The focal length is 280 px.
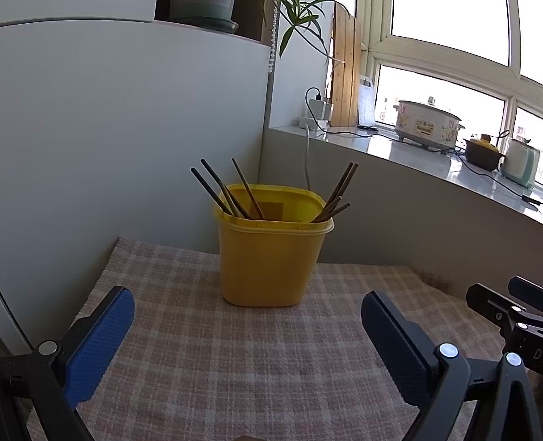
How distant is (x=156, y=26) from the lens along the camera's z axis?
0.32 m

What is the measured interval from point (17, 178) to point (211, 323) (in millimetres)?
323

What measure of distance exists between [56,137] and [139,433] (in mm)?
364

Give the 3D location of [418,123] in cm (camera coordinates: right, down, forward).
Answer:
(52.4, -32.8, 82.6)

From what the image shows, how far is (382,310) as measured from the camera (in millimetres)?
93

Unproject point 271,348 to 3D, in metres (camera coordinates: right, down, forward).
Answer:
(0.003, 0.153, 0.306)

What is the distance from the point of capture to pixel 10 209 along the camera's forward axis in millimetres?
241

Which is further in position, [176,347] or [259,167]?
[259,167]

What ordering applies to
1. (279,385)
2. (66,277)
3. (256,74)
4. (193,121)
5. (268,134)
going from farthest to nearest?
(268,134) > (256,74) > (193,121) > (66,277) > (279,385)

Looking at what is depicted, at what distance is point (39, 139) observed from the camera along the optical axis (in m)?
0.25

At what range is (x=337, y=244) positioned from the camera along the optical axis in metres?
0.61

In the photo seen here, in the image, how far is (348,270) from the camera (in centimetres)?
47.5

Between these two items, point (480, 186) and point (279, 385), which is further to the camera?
point (480, 186)

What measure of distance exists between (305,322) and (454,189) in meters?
0.36

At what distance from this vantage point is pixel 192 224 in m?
0.56

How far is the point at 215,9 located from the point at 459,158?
0.99m

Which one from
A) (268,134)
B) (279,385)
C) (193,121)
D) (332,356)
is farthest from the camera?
(268,134)

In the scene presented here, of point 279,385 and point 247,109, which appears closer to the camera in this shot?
point 279,385

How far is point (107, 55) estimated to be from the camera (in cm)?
28.1

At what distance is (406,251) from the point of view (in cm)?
52.2

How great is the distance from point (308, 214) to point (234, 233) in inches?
5.22

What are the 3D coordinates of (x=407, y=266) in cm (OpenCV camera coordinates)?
(28.9, 9.7, 53.0)

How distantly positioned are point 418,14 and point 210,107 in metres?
1.13
